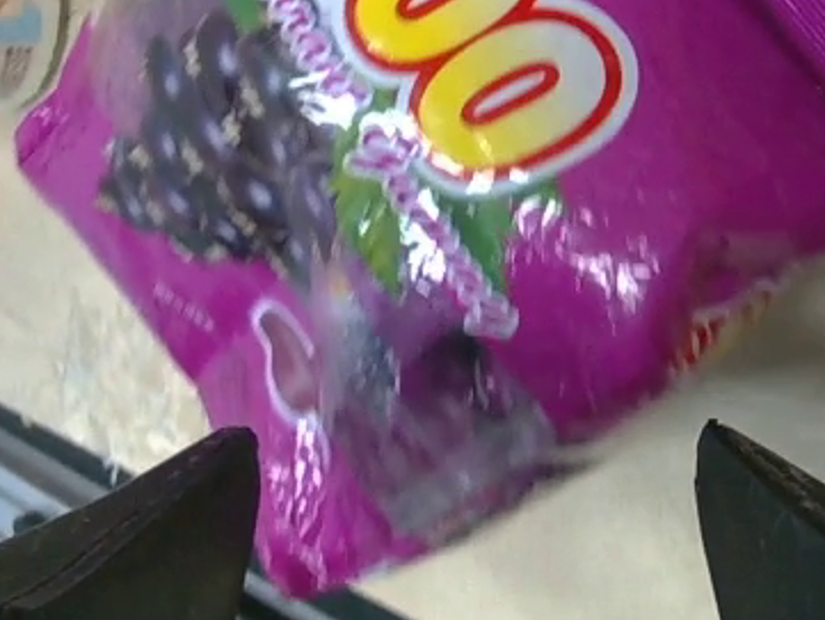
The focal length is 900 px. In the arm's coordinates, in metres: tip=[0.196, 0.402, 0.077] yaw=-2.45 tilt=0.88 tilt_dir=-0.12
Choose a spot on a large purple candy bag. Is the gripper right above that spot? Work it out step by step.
Large purple candy bag: at (446, 122)
Where the gripper would land: (473, 449)
Offset right in the image ≈ 0.008 m, after correcting for the viewing angle (in raw pixels, the point is left of the landing spot)
Offset up in the image ≈ 0.054 m
Image right, in the arm's axes = (cos(yaw), sin(yaw)) = (cos(-2.45), sin(-2.45)) = (-0.770, -0.638)
Image up, in the arm's axes = (-sin(yaw), cos(yaw)) = (0.638, -0.770)
Move = offset right × image right + offset up × image up = 0.008 × (-0.770, -0.638) + 0.054 × (0.638, -0.770) = (0.028, -0.047) m
New position = tip + move = (0.196, 0.402) + (0.028, -0.047) = (0.224, 0.355) m
Length of the move = √(0.028² + (-0.047)²) = 0.055 m
Lined up (within 0.02 m)? 0.055 ≥ 0.02, so no
